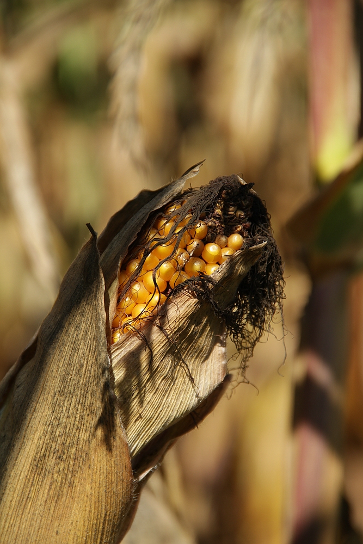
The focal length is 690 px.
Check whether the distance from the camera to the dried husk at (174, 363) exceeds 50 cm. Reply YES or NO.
NO
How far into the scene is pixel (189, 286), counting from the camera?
around 29.9 cm
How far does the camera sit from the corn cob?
around 30.3 cm
